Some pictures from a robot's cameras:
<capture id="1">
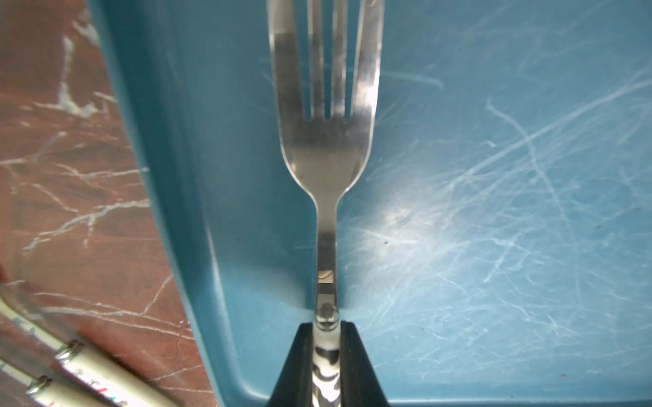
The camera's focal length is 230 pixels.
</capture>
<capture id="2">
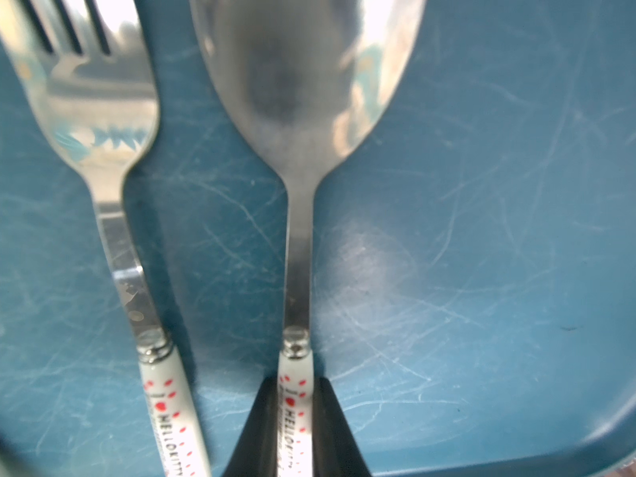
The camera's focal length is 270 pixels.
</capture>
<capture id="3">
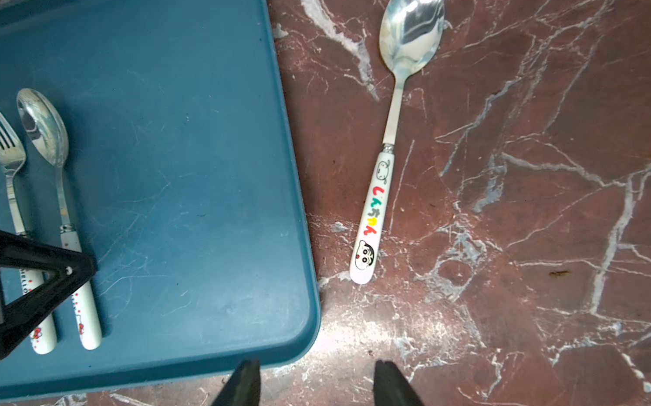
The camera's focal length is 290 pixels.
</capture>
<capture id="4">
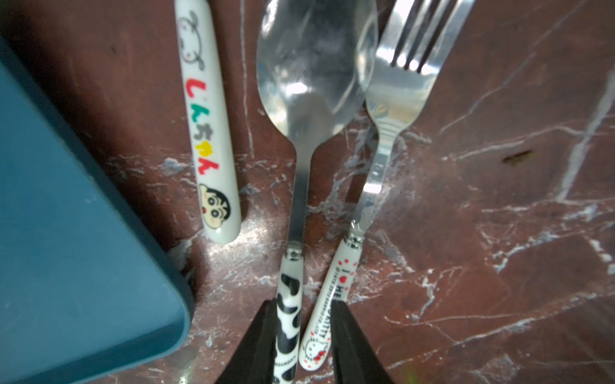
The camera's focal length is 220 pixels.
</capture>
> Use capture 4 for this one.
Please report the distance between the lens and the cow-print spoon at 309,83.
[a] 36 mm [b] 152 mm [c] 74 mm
[c] 74 mm
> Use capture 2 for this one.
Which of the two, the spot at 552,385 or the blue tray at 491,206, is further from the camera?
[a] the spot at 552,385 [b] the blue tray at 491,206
[a] the spot at 552,385
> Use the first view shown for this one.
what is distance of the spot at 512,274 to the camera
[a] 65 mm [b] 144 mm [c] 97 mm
[c] 97 mm
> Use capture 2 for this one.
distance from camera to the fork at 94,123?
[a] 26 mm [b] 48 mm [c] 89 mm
[b] 48 mm
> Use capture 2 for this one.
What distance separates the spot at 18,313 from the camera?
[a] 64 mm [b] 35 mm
[a] 64 mm
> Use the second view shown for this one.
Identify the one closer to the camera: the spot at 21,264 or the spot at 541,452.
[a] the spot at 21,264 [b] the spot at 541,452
[a] the spot at 21,264
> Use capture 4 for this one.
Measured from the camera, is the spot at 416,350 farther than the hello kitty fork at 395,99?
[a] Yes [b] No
[a] Yes
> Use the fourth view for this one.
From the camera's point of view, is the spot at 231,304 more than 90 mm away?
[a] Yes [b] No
[a] Yes
